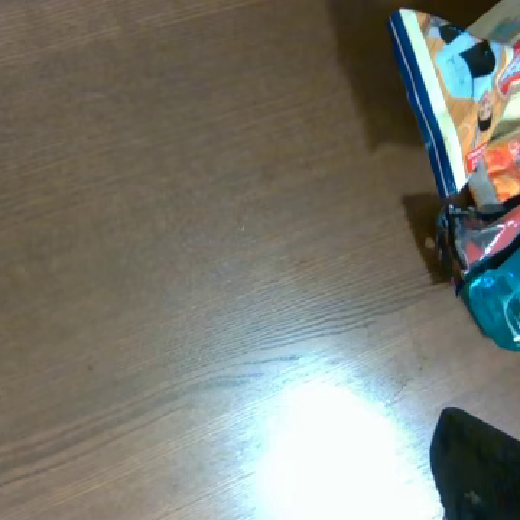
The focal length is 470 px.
to point at the snack packet @ column 493, row 77 how must the gripper move in left right and up down
Measure in metres. 0.204 to the right, 0.051 up
Fingertips to the bottle, what's the distance in metres? Leave out the unit. 0.399
Tell me whether the jaws would still fall short of the snack packet @ column 493, row 77 once pushed 0.1 meters along their axis. Return a boolean. true
